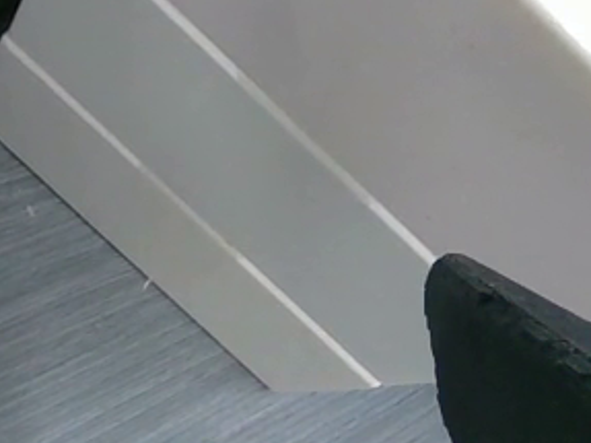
Q1. Could you tell me how far apart the point at (161, 126) and the point at (293, 266) really are (cm)?
A1. 5.9 cm

Q2. Need to know how much deeper the point at (351, 231) is than the point at (559, 159). Answer in cm.
A2. 6.2 cm

Q3. Tell me the distance between the camera and the point at (161, 126). Answer in cm.
A3. 25.3 cm

Q4. Judging by depth only, is the point at (513, 69) nearer to the viewer than the point at (293, 266)? Answer yes or no.
A4. yes

Q5. I'd like the distance from the camera to the point at (276, 240). Answer in cm.
A5. 26.5 cm

Q6. camera to the point at (141, 149) distance pls
Answer in cm.
A6. 27.2 cm

Q7. I want to know how far the point at (141, 149) is from the point at (559, 159). Answer in cm.
A7. 13.8 cm

